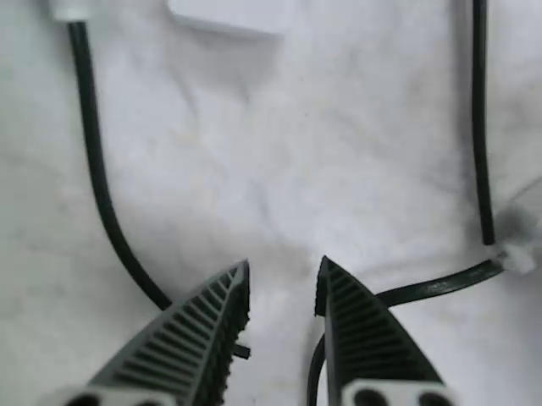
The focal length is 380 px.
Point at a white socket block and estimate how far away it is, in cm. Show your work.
Location: (246, 17)
Opposite edges: (176, 18), (290, 18)
Size in the image = 290 - 176 = 114 px
Actual size ≈ 2.6 cm
Distance from the camera = focal length × actual size / size in the image = 380 × 2.6 / 114 = 8.7 cm
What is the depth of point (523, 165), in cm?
11.5
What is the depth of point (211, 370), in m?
0.086
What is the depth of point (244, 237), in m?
0.127
